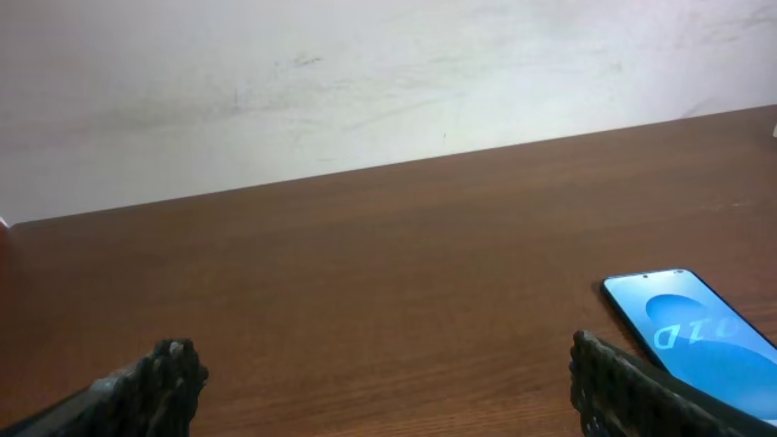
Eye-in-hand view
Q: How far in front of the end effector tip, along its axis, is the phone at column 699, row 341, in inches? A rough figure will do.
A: About 5 in
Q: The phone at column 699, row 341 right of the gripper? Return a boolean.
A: True
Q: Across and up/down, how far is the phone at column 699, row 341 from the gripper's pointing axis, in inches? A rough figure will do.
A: 9 in right, then 5 in down
